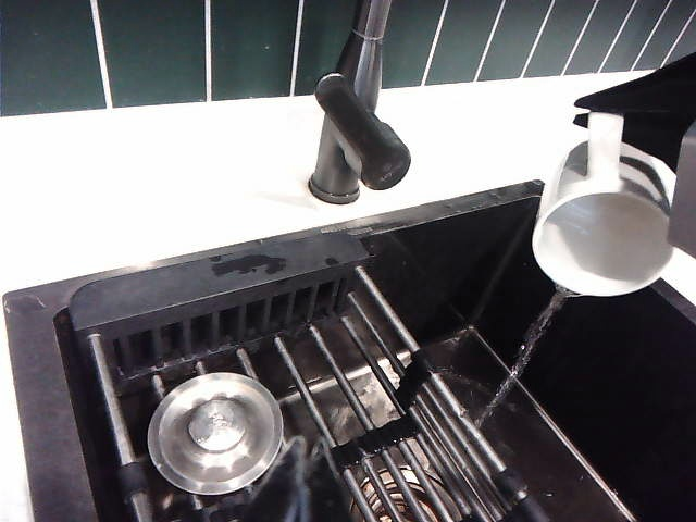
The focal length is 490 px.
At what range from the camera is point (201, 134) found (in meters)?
0.42

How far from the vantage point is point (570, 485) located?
508 millimetres

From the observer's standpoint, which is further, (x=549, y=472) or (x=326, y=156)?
(x=549, y=472)

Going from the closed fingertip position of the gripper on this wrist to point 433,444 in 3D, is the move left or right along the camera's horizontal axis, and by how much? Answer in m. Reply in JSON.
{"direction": "right", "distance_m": 0.064}

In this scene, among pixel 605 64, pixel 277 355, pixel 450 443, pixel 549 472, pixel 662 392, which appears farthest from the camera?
pixel 605 64

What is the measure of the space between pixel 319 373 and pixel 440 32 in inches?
14.09

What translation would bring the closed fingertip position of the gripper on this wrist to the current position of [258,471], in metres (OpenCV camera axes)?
(-0.054, 0.096, 0.222)

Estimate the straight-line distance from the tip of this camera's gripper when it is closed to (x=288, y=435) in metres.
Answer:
0.28

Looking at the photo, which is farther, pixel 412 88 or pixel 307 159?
pixel 412 88

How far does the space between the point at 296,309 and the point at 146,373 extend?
0.12 m

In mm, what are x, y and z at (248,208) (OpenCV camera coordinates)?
(-92, -46, 418)

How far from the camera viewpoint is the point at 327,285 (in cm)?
39.5

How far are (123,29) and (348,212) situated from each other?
0.22 metres

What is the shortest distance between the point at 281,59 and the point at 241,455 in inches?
12.61

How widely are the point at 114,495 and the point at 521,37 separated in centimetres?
57.5

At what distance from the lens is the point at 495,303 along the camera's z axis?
595 mm

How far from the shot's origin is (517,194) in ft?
1.68

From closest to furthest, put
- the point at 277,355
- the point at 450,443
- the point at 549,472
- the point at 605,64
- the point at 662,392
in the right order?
1. the point at 450,443
2. the point at 277,355
3. the point at 662,392
4. the point at 549,472
5. the point at 605,64

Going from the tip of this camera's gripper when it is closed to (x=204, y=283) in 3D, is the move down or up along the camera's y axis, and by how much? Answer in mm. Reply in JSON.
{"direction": "up", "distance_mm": 23}

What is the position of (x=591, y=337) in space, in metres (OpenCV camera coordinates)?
(0.236, 0.076, 0.500)

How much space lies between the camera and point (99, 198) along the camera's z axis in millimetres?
390

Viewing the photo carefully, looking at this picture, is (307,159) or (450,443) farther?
(307,159)

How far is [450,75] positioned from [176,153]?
0.31 m

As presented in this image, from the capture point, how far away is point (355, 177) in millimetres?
439

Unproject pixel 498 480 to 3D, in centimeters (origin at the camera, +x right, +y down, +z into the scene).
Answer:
(8.4, 13.0, 29.6)

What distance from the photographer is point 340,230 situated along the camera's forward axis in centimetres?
41.5

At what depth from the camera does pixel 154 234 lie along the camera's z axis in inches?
14.71
